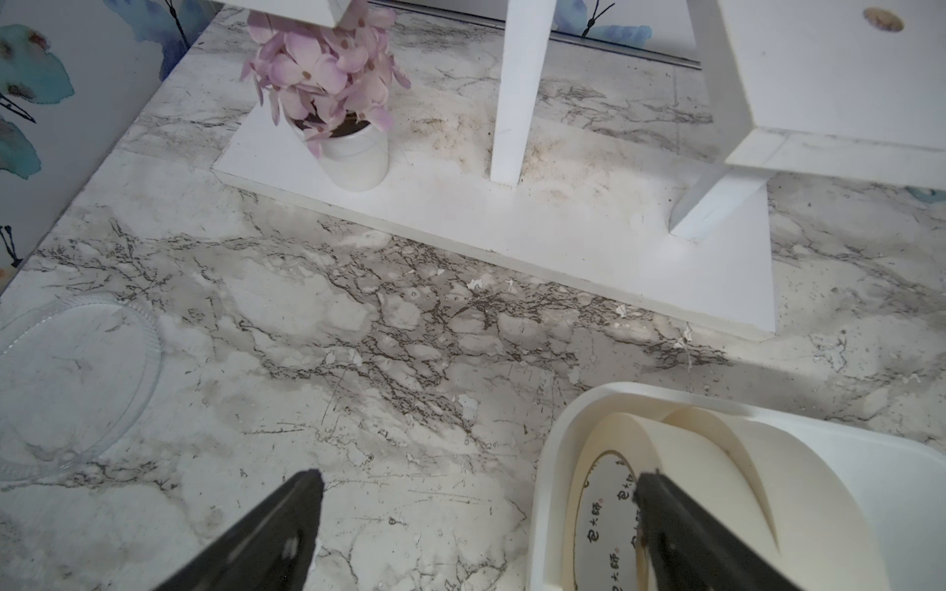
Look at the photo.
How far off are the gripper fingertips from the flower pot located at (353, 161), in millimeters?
222
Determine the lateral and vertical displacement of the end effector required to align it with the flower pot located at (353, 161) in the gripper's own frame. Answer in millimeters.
89 to the left, 64 up
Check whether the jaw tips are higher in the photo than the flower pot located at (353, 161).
no
